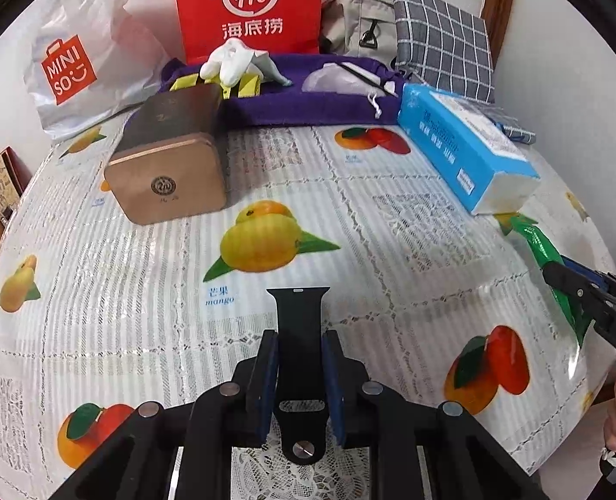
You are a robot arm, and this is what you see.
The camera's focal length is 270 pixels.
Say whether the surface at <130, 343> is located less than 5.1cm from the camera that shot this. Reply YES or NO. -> NO
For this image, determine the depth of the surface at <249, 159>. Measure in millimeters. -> That's 228mm.
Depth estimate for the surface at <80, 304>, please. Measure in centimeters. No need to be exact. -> The surface at <80, 304> sits about 13cm away.
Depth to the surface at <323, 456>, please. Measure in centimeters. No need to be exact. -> Its depth is about 10cm.
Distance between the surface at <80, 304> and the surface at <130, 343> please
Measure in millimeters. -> 60mm or so.
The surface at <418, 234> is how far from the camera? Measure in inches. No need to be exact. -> 7in, roughly.
